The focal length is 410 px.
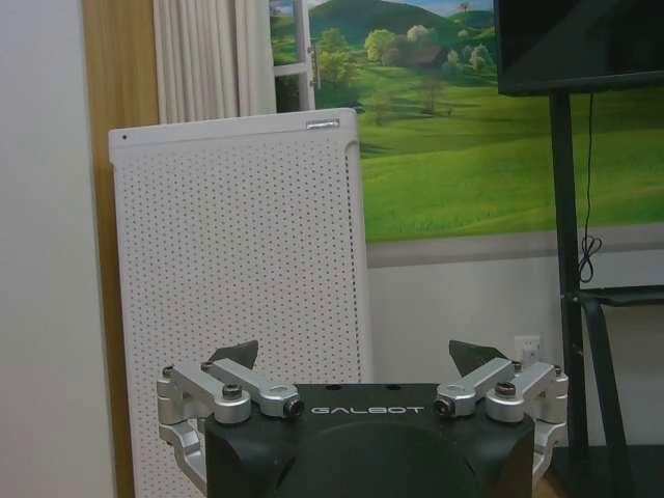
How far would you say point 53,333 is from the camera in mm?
959

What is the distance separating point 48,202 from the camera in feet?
3.116

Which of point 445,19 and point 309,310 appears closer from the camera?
point 309,310

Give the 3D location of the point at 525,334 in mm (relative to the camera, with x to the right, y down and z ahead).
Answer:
(629, 258, 1327)

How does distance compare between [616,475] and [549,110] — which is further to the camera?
[549,110]

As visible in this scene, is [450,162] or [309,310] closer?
[309,310]

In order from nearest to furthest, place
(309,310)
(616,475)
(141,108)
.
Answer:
(309,310) → (616,475) → (141,108)

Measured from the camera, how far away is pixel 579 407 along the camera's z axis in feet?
3.879

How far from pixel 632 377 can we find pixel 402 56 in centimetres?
127.6

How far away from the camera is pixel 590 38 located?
104.8cm

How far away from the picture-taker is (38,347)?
0.963 metres

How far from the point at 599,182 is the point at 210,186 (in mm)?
1188

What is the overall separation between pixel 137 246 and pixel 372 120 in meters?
0.844

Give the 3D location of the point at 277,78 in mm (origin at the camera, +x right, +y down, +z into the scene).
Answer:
(-187, -603, 1386)

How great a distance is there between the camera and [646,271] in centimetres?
128.4

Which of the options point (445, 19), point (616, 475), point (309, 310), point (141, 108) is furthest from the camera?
point (445, 19)

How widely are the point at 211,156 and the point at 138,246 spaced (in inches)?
10.03

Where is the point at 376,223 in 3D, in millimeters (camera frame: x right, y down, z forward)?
(145, -106, 1366)

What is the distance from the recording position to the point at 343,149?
85.1 centimetres

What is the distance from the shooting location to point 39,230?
954 mm

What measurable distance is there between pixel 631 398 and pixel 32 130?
6.081 ft

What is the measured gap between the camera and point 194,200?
34.60 inches

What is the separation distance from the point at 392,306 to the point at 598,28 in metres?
0.957
